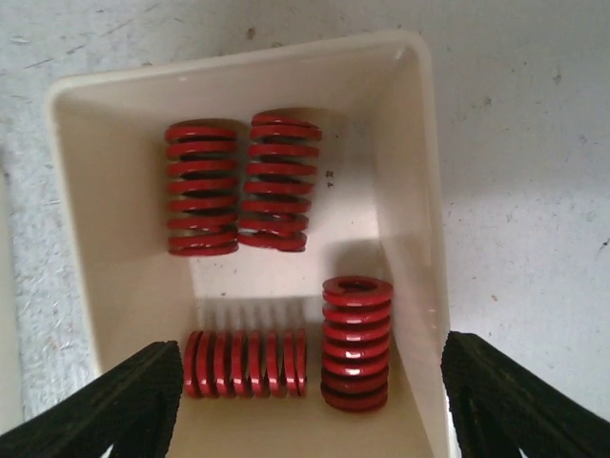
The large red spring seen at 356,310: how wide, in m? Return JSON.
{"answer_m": 0.027}
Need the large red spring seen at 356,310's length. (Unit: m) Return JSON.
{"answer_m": 0.056}
